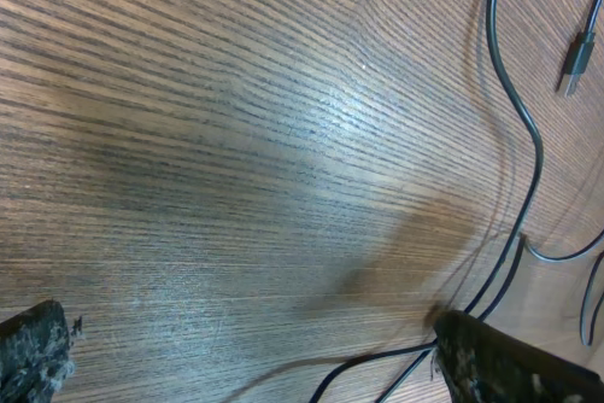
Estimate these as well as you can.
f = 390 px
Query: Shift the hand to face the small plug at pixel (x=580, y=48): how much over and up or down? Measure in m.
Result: Right: 0.179 m, up: 0.047 m.
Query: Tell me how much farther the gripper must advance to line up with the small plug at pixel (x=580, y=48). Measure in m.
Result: 0.156 m.
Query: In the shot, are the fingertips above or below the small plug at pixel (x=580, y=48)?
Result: Below.
